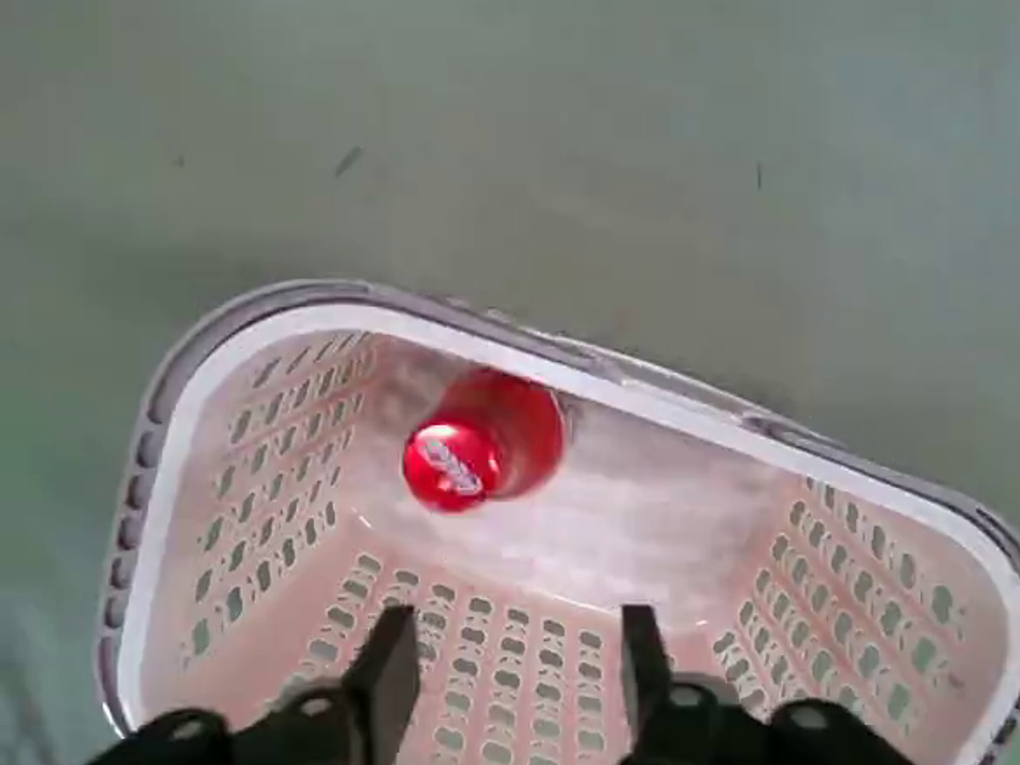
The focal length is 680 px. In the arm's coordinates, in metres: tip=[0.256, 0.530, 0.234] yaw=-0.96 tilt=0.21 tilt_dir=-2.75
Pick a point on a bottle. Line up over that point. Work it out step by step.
Bottle: pixel (490, 443)
Spot straight below the gripper: (558, 403)
Offset right in the image ≈ -0.021 m
Offset up in the image ≈ 0.006 m (measured in the arm's xy plane; from this camera angle, the point appears below the landing spot)
Image right, in the arm's axes = (cos(yaw), sin(yaw)) = (cos(-0.96), sin(-0.96)) = (0.574, -0.819)
Image up, in the arm's axes = (-sin(yaw), cos(yaw)) = (0.819, 0.574)
Move = offset right × image right + offset up × image up = -0.021 × (0.574, -0.819) + 0.006 × (0.819, 0.574) = (-0.007, 0.021) m
Goal = tip + move = (0.256, 0.530) + (-0.007, 0.021) = (0.249, 0.551) m
Length of the move = √((-0.007)² + 0.021²) = 0.022 m
Lined up before the move (within 0.02 m)? 0.022 ≥ 0.02, so no
